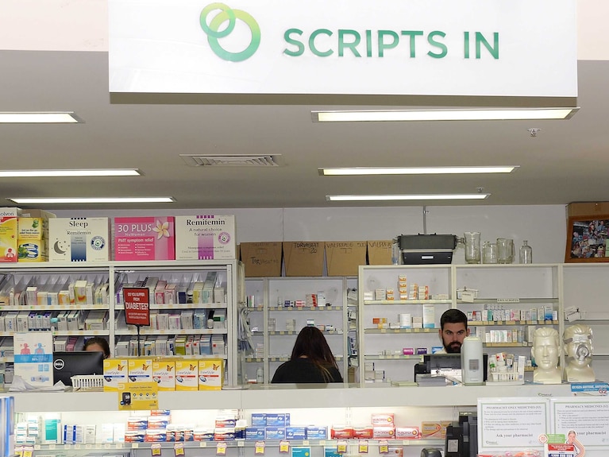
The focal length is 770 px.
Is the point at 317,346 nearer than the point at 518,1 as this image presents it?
No

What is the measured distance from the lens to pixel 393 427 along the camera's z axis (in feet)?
14.5

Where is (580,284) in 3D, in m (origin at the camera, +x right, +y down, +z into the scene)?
(3.19, 0.64, 8.89)

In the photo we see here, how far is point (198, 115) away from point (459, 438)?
2.68 m

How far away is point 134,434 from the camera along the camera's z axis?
4.37m

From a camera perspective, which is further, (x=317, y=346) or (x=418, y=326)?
(x=418, y=326)

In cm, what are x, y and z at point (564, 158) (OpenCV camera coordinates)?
(235, -63, 694)

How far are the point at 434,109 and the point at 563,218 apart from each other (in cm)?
580

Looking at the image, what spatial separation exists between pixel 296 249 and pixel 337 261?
0.55 meters

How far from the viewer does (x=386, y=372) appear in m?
8.67

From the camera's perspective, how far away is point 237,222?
1027cm

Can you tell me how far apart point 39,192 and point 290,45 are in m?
7.25

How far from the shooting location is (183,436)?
4.36 m

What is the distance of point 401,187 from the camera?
8.59 meters

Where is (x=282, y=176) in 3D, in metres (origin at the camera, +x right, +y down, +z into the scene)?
(-0.22, -0.53, 7.76)

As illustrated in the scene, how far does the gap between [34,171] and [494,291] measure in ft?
16.8

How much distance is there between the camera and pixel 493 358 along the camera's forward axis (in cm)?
466

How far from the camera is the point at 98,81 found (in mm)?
4451

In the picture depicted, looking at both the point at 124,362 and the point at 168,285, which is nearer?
the point at 124,362

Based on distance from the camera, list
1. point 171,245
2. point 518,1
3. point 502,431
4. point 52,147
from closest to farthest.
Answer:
point 518,1, point 502,431, point 52,147, point 171,245

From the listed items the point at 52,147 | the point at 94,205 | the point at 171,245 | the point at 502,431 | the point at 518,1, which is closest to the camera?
the point at 518,1

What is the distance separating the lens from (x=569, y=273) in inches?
351

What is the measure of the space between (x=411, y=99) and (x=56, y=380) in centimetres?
418
